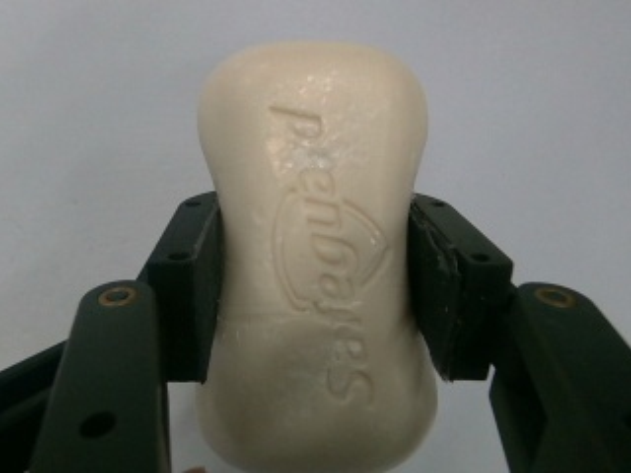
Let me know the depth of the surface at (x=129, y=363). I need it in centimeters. 5.9 cm
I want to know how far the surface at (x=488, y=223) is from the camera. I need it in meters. 0.174 m
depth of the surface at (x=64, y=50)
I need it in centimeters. 15.4 cm
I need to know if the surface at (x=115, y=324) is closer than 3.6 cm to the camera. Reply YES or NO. NO
